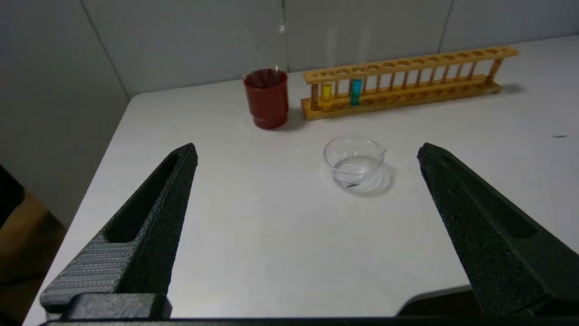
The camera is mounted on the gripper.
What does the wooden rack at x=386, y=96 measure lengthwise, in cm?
Approx. 38cm
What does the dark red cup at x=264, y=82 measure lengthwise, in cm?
Approx. 11cm
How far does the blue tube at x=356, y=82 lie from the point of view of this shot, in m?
Approx. 0.54m
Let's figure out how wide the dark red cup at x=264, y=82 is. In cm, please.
Approx. 7cm
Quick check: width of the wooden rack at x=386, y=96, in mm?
Approx. 92mm
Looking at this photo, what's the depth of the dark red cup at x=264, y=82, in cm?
Approx. 56cm
